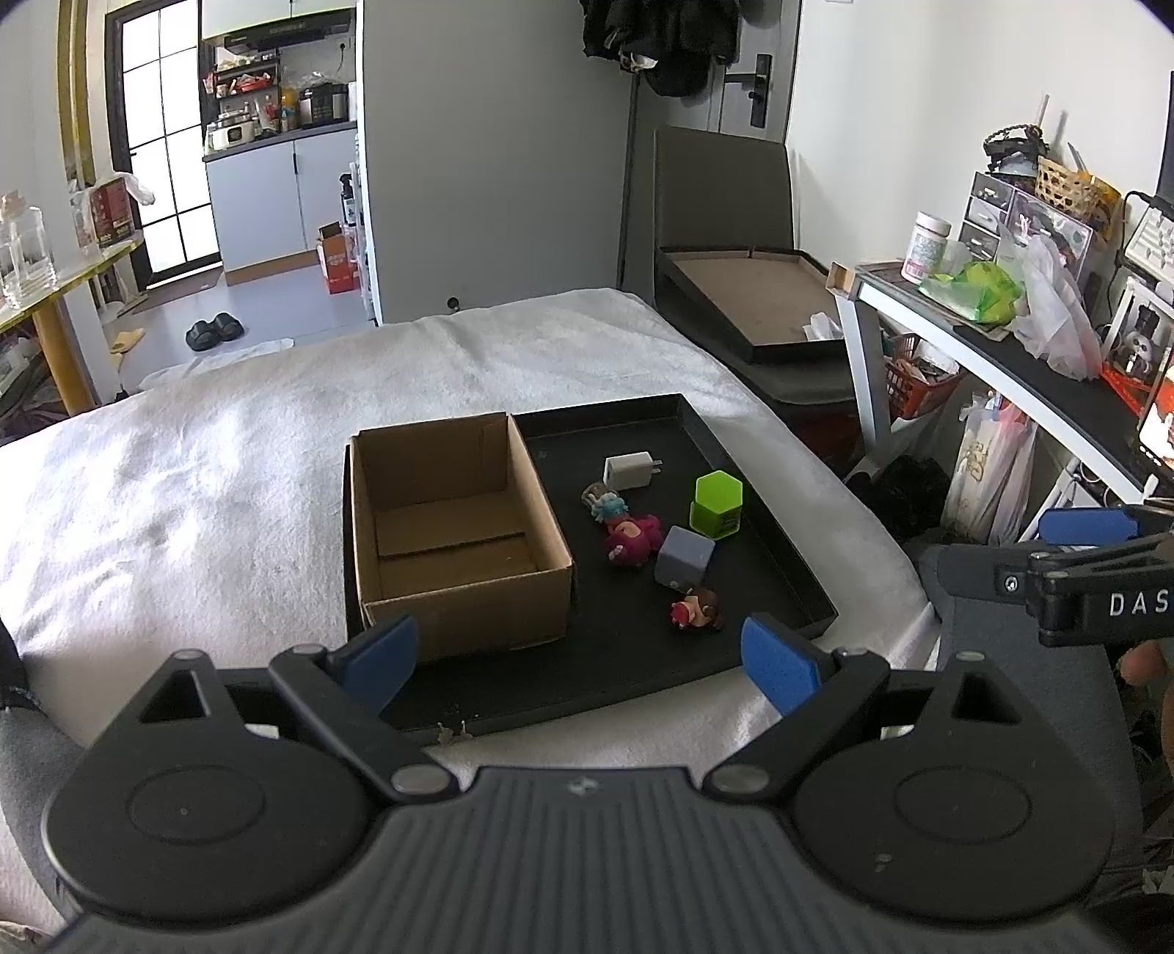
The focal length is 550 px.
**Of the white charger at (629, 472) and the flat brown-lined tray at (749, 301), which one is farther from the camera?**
flat brown-lined tray

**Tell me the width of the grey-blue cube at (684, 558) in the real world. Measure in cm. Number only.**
4.3

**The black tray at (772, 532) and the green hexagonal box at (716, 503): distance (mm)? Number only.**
69

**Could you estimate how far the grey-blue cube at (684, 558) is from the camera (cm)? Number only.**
45.0

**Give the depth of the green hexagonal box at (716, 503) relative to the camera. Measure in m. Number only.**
0.494

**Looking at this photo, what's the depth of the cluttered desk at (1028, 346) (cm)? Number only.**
42.5

